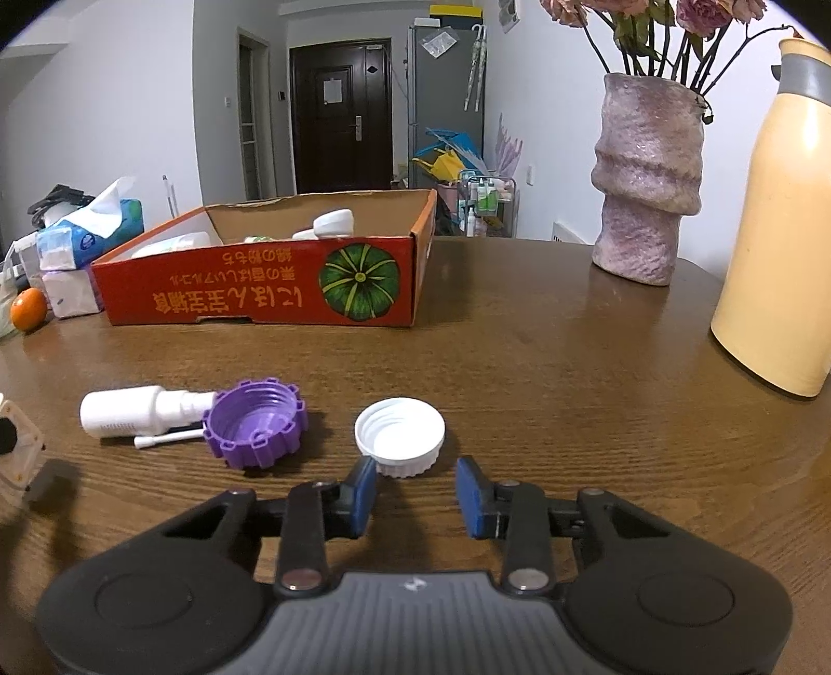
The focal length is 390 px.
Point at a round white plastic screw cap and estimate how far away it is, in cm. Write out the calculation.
Location: (399, 434)
Edge pixels: (354, 437), (445, 437)
Size in the image = 445 - 354 = 91 px
Physical size ~ 3.8 cm
Distance from the camera = focal length * physical size / size in the image = 390 * 3.8 / 91 = 16.3 cm
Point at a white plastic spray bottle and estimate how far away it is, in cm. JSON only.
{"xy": [124, 413], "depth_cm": 17.1}
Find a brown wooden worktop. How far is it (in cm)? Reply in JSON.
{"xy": [546, 390], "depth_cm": 22.6}
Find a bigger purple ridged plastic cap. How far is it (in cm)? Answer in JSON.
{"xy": [254, 423], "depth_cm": 19.4}
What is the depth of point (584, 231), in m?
1.07
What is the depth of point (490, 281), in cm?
36.6
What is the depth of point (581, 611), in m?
0.05
